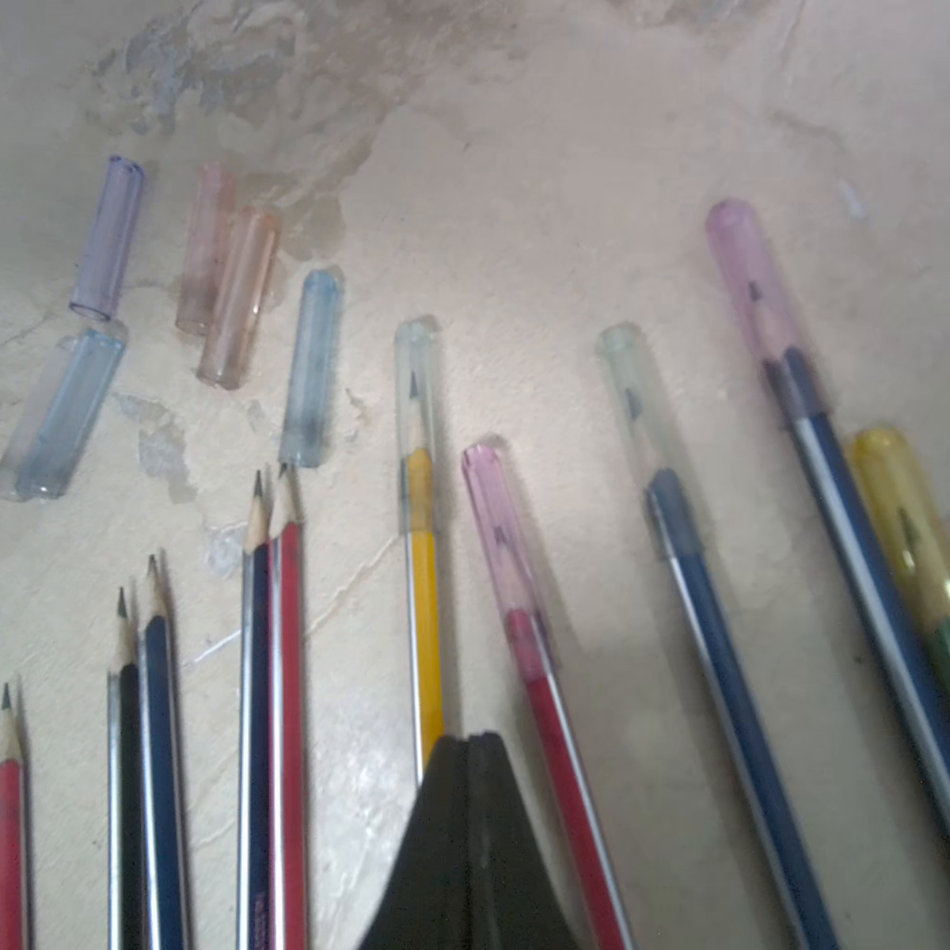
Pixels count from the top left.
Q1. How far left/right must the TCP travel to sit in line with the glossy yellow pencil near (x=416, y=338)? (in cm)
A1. 1.4 cm to the left

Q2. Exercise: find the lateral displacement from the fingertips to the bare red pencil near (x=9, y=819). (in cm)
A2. 12.0 cm to the left

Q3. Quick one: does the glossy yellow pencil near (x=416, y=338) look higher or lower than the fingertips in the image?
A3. higher

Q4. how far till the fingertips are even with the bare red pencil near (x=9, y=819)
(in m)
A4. 0.023 m

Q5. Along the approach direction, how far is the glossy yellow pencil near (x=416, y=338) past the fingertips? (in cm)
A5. 7.3 cm

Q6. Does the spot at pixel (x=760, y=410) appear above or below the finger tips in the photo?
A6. above

